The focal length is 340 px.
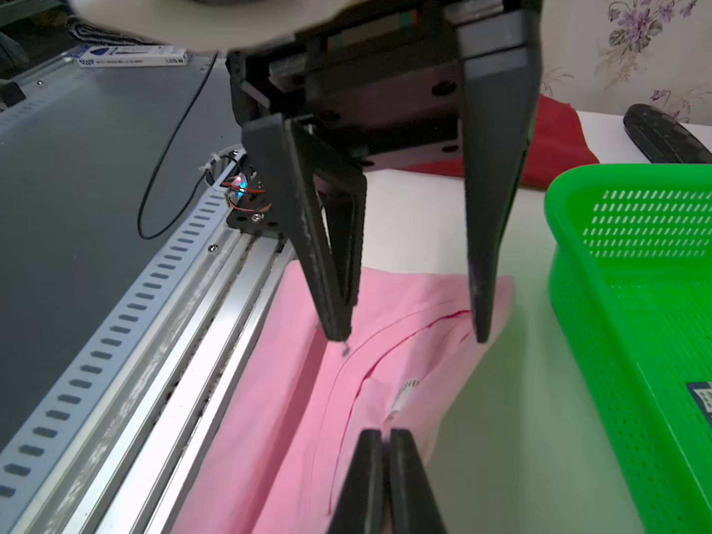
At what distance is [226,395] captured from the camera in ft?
0.884

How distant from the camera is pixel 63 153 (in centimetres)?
46.4

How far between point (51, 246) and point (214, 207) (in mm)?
158

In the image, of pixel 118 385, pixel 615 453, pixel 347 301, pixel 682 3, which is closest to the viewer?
pixel 347 301

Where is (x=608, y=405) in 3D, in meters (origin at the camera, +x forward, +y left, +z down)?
(0.226, -0.178, 0.091)

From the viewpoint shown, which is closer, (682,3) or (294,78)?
(294,78)

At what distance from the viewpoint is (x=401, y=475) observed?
0.075 meters

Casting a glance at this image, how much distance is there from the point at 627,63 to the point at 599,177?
0.408m

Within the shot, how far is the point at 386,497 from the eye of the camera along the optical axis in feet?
0.243

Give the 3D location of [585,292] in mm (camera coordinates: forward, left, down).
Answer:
(212, -151, 15)

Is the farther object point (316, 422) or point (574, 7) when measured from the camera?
point (574, 7)

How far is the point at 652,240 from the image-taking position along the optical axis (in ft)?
0.966

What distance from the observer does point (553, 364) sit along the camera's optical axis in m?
0.271

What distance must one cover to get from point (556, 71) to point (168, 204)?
62.0 centimetres

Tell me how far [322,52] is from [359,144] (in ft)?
0.136

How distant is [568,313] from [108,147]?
0.579 metres

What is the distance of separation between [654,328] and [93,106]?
0.779 meters

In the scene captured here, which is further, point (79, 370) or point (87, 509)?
point (79, 370)

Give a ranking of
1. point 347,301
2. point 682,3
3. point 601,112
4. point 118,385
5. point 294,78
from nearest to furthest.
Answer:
point 294,78
point 347,301
point 118,385
point 682,3
point 601,112

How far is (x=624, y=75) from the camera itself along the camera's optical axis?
0.512 meters

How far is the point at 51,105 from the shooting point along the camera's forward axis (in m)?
0.546

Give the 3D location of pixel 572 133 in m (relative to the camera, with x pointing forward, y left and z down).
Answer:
(0.452, -0.309, -0.178)

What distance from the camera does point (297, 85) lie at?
0.116m
